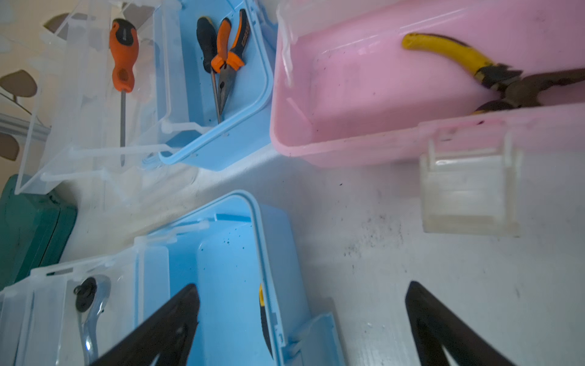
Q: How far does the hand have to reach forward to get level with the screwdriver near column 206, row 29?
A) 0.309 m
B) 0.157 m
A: A
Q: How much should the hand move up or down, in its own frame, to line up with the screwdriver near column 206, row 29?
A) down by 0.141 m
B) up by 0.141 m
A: B
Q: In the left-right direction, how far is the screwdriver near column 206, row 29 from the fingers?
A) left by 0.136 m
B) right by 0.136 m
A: A
